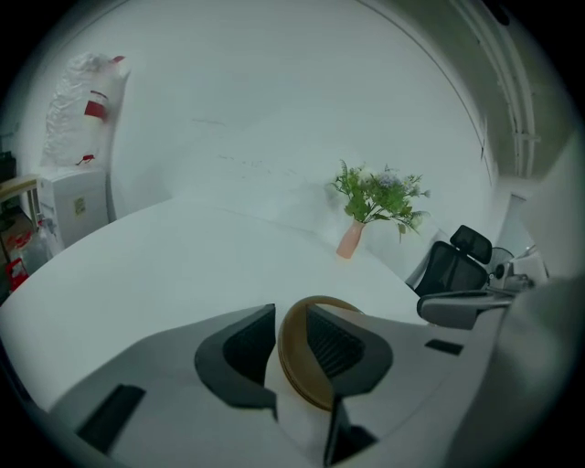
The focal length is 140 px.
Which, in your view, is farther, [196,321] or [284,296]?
[284,296]

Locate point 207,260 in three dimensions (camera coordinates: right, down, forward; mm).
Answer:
(-159, 47, 232)

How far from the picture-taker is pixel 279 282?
248mm

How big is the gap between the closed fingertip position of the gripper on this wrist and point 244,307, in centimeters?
11.2

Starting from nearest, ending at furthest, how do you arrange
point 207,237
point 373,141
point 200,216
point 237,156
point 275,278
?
point 275,278 → point 207,237 → point 200,216 → point 237,156 → point 373,141

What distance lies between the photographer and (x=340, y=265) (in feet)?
1.291

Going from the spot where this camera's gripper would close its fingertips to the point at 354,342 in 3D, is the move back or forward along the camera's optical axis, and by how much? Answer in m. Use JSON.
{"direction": "back", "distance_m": 0.055}

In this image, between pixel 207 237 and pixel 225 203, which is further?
pixel 225 203

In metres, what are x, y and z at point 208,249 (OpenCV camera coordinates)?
(-0.171, 0.031, 0.259)

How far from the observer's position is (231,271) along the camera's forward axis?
233 mm

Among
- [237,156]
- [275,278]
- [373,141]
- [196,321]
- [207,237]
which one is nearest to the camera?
[196,321]

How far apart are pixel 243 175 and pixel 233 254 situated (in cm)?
31.1

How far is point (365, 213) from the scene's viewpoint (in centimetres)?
38.9

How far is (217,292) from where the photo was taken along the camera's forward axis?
0.182 meters

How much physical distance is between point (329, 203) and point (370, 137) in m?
0.334

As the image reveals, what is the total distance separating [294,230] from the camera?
0.533 m

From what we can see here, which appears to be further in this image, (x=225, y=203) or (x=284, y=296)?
(x=225, y=203)

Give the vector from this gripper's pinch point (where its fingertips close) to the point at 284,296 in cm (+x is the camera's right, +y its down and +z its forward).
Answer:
(-2.0, 5.1, 11.1)

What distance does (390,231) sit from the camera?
659mm

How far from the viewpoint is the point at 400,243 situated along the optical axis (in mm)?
711

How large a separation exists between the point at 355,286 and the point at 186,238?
0.413 metres

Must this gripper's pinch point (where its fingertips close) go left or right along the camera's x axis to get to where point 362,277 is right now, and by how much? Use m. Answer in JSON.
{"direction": "right", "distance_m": 0.198}

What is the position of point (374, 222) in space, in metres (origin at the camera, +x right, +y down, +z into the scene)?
(0.406, -0.061, 0.618)

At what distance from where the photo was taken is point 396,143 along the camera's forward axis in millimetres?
471

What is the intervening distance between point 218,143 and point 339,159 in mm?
446

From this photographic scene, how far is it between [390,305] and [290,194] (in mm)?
473

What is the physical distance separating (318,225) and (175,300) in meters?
0.526
